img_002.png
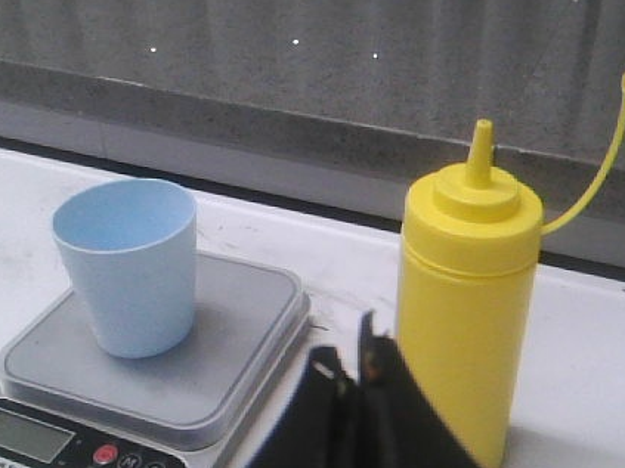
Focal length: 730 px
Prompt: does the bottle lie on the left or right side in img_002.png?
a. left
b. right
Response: b

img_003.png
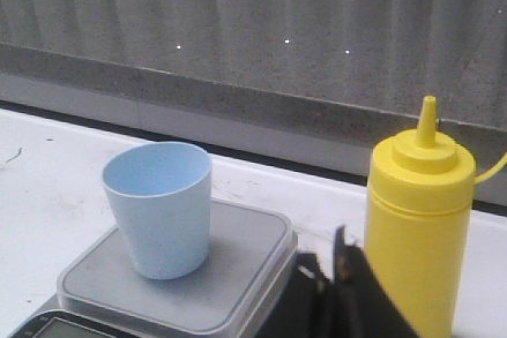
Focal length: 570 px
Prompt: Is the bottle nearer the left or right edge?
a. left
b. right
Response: b

